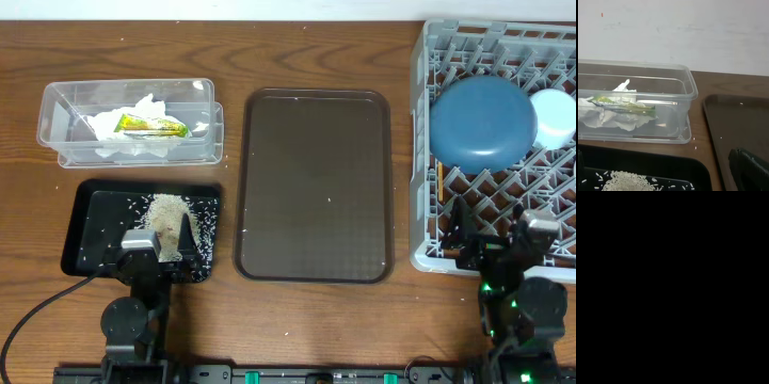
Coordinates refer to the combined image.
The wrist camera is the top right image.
1. the green-and-yellow snack wrapper located at (x=625, y=107) less than 0.34 m from the end effector fingertips
Yes.
2. Left or right: where is the crumpled white paper tissue located at (x=586, y=113) relative to the jaws?
Hmm, left.
3. Please tell me the depth of the crumpled white paper tissue located at (x=586, y=113) as seen from the camera.
Estimated at 0.295 m.
